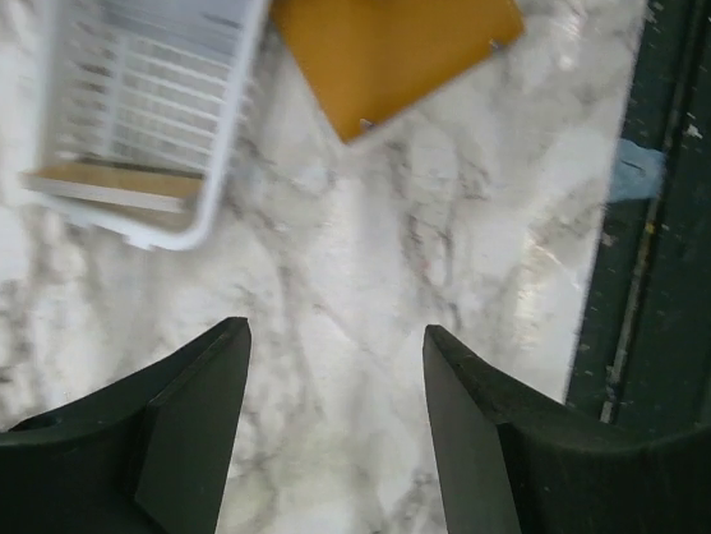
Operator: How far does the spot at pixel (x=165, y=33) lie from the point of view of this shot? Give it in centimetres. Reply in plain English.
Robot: From the viewpoint of this photo, the spot at pixel (x=165, y=33) is 27.0 centimetres away.
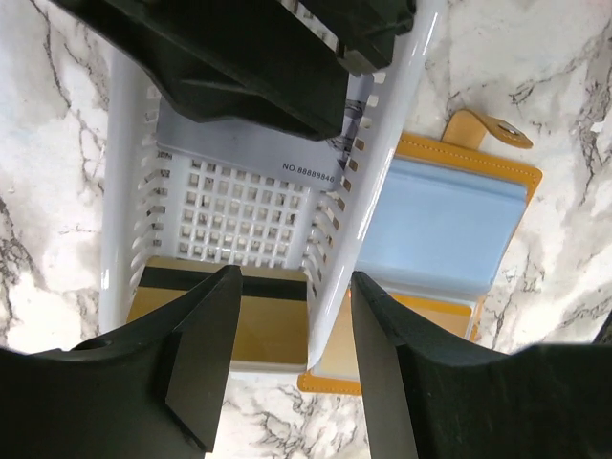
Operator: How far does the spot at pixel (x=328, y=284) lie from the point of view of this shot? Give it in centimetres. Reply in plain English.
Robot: From the viewpoint of this photo, the spot at pixel (x=328, y=284) is 17.7 centimetres away.
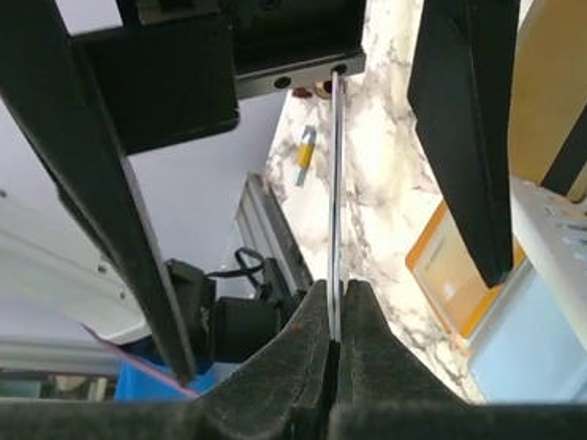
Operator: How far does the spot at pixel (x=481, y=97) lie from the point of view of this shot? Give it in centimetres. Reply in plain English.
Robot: From the viewpoint of this photo, the spot at pixel (x=481, y=97) is 16.1 centimetres away.
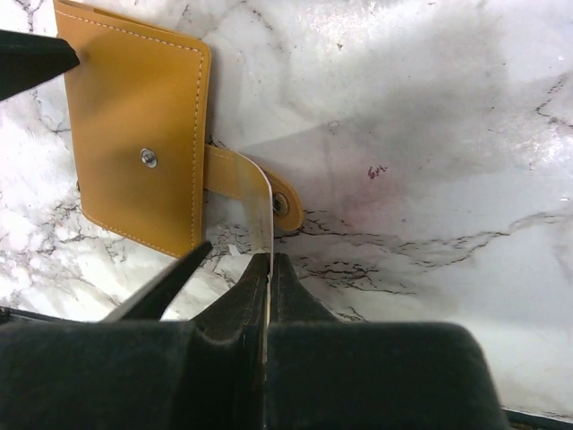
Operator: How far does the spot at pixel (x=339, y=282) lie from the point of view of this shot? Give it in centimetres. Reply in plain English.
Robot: From the viewpoint of this photo, the spot at pixel (x=339, y=282) is 15.5 centimetres away.
